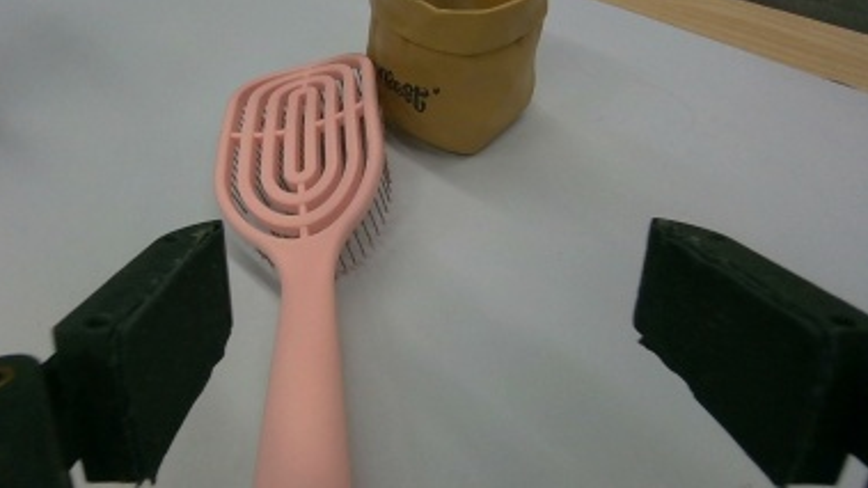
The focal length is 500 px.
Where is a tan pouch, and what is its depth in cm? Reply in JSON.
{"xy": [454, 33], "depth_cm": 19.5}
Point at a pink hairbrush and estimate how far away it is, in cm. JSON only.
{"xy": [298, 182], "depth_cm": 19.9}
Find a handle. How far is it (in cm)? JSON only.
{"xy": [303, 447], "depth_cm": 13.5}
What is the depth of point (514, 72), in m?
0.218
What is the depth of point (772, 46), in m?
0.313
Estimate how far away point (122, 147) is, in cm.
27.1
